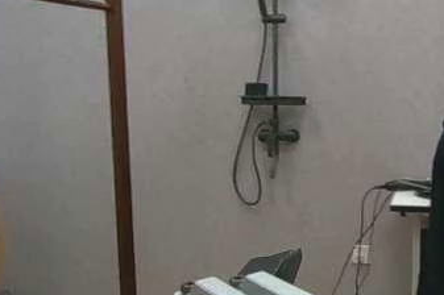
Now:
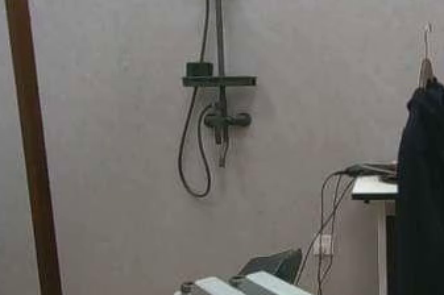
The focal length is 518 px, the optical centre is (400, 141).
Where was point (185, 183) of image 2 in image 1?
[238, 192]
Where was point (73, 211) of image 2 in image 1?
[138, 213]
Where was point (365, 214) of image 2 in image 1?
[401, 225]
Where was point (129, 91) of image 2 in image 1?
[193, 107]
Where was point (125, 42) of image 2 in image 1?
[192, 64]
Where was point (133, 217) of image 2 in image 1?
[191, 221]
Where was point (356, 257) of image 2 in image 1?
[391, 267]
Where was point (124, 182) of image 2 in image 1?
[184, 189]
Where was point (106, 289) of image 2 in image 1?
[163, 286]
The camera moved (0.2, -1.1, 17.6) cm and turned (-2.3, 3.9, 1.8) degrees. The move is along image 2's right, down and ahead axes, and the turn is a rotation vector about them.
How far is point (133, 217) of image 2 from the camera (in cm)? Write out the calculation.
In image 1: (191, 221)
Lens distortion: small
Without the rotation = (191, 221) rotated by (2.3, -3.9, -1.8) degrees = (153, 209)
Parallax in x = 153 − 133 = 20 px
Pixels from centre = 153 − 400 = -247 px
Depth = (focal length × move right − pixels from centre × move ahead) ÷ parallax = (518 × 0.2 − (-247) × 17.6) ÷ 20 = (103.6 − (-4347.2)) ÷ 20 = 4450.8 ÷ 20 = 222.5 cm
